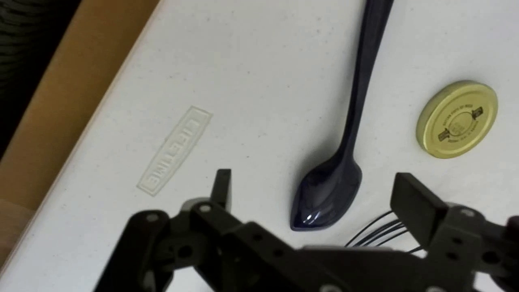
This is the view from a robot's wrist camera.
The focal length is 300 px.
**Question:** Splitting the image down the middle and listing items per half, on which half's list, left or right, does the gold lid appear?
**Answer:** right

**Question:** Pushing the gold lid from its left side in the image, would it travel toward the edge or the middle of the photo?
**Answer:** the edge

